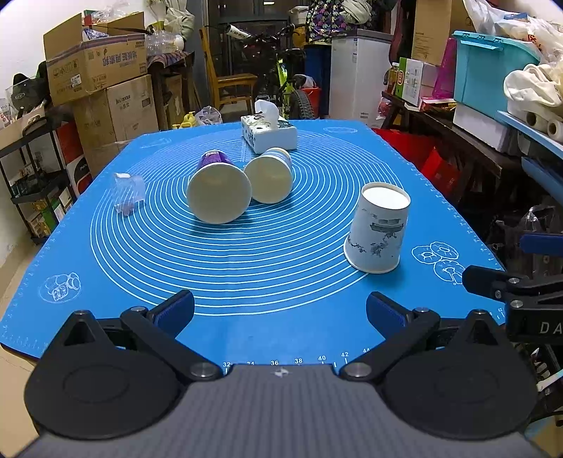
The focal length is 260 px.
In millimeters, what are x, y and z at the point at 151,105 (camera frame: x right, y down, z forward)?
(-681, -656, 1142)

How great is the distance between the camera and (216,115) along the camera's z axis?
179.7 cm

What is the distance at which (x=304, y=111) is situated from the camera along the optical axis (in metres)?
0.846

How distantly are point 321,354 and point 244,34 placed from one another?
166.4cm

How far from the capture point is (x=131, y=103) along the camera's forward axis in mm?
950

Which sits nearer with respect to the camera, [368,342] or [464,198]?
[368,342]

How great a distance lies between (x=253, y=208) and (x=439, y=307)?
0.263 meters

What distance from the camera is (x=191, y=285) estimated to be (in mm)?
254

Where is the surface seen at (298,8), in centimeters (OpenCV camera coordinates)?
(15.9, -216.4, 188.7)

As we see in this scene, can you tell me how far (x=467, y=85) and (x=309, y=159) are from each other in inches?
26.03

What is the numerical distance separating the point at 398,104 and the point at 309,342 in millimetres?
1241

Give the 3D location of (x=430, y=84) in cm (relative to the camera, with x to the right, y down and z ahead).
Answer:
(61.5, -60.3, 83.7)

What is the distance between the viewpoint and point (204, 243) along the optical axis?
0.992 feet

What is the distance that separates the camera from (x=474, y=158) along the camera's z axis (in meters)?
0.604

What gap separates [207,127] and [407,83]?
2.987 ft

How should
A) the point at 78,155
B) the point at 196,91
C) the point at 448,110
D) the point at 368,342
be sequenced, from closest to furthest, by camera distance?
the point at 368,342 < the point at 448,110 < the point at 78,155 < the point at 196,91

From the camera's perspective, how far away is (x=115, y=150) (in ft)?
3.066

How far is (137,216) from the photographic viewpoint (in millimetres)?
349

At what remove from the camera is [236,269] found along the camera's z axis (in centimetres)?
27.1

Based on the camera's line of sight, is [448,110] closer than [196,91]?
Yes

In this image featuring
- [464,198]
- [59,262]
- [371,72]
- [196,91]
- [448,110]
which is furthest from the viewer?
[196,91]

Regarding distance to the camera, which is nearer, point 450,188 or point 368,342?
point 368,342

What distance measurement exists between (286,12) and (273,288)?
3279 mm
